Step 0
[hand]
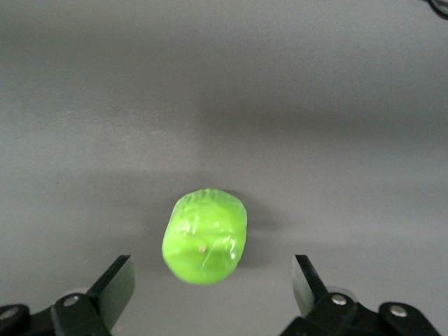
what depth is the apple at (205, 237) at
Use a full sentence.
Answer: The camera sees the apple at (205, 237) at a depth of 195 millimetres.
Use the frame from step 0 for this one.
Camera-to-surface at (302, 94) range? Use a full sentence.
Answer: The distance between the camera and the surface at (302, 94) comes out to 255 millimetres.
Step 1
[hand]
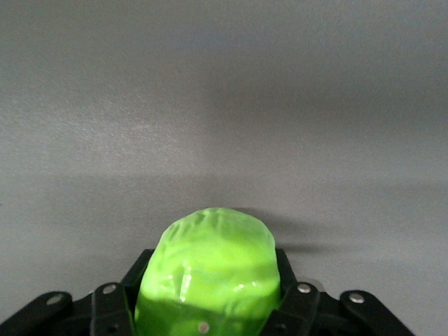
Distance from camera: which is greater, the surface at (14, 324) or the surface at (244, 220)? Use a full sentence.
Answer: Comparing the surface at (14, 324) with the surface at (244, 220), the object at greater depth is the surface at (244, 220).
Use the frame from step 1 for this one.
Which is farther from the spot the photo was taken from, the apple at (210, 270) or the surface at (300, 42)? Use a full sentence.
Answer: Depth comparison of the apple at (210, 270) and the surface at (300, 42): the farther is the surface at (300, 42).
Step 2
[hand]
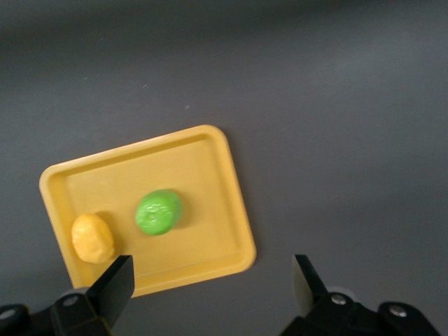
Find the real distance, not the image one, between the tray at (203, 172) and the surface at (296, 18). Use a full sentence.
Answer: Measured point to point, the tray at (203, 172) and the surface at (296, 18) are 305 millimetres apart.
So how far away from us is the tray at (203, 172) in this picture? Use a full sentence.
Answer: In camera coordinates, the tray at (203, 172) has a depth of 474 millimetres.
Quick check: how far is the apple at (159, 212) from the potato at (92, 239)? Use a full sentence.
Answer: The actual distance between the apple at (159, 212) and the potato at (92, 239) is close to 122 millimetres.
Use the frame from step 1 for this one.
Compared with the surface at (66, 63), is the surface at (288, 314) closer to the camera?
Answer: yes
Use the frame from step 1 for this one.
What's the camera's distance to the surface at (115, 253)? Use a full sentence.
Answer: From the lens, the surface at (115, 253) is about 172 millimetres away.
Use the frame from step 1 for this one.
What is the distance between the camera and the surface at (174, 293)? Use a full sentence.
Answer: As far as I can tell, the surface at (174, 293) is 105 millimetres from the camera.
